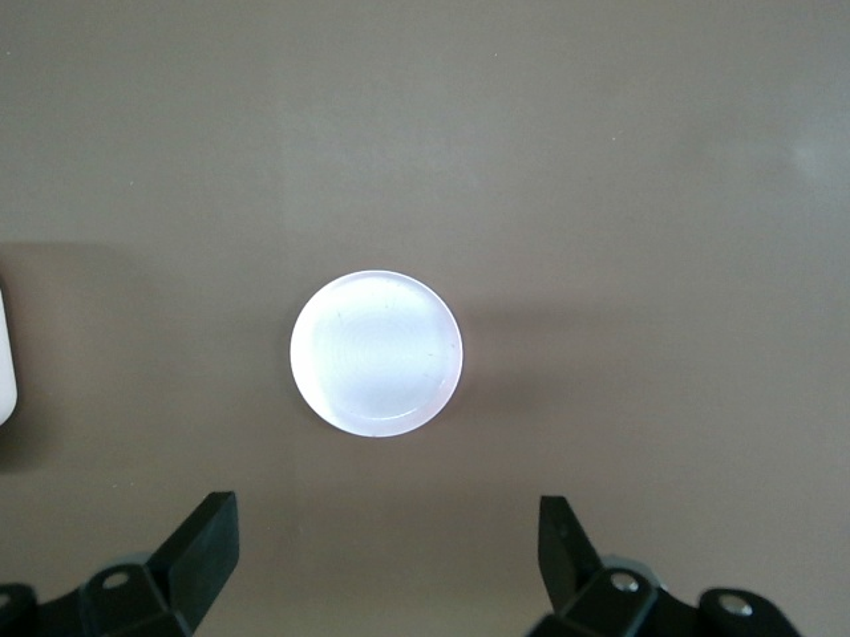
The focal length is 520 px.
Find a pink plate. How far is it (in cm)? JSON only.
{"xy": [377, 353], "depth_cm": 56.9}
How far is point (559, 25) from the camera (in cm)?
51.9
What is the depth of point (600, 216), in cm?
55.3
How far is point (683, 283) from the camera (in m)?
0.568
